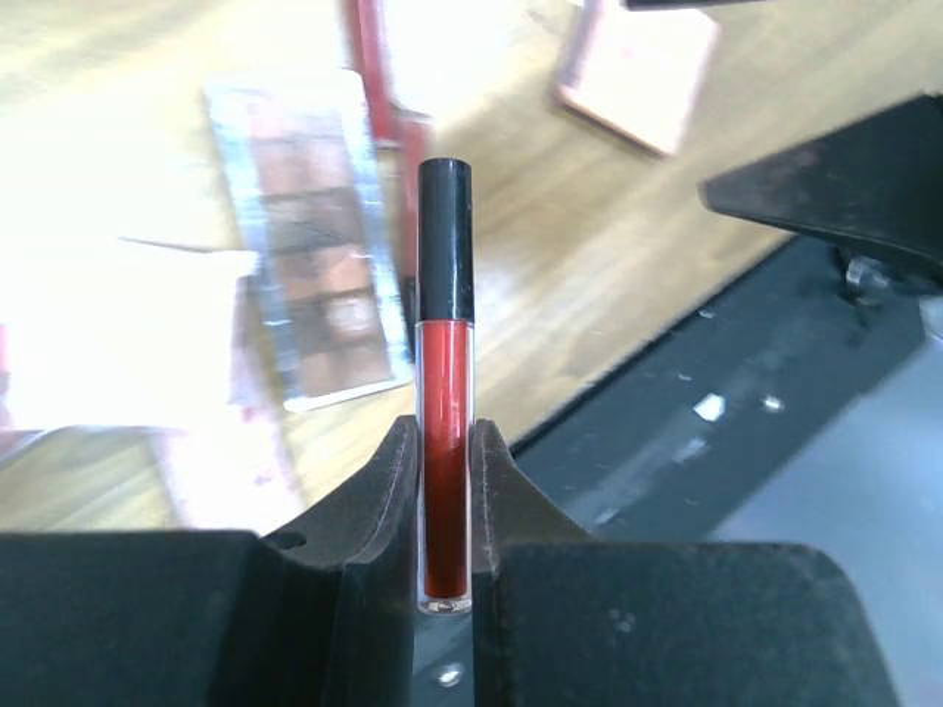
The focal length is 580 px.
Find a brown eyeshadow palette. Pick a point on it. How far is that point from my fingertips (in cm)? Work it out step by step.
Where the fingertips would meet: pixel (450, 433), depth: about 14.9 cm
Brown eyeshadow palette: pixel (289, 125), depth: about 21.8 cm
Ahead = object depth - fingertip depth = 21.8 - 14.9 = 6.9 cm
Right of the fingertips: about -6.4 cm
Down from the fingertips: about -10.8 cm
Straight-line distance = sqrt(ahead^2 + right^2 + down^2) = sqrt(6.9^2 + (-6.4)^2 + (-10.8)^2) = 14.3 cm
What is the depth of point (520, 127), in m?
0.260
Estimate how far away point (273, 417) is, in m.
0.242
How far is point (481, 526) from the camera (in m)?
0.081
